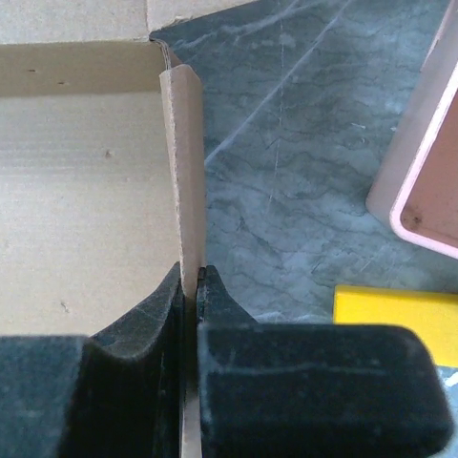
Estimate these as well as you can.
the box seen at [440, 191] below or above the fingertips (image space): Above.
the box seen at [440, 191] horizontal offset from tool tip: 10 centimeters right.
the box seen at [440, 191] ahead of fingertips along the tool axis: 3 centimeters.
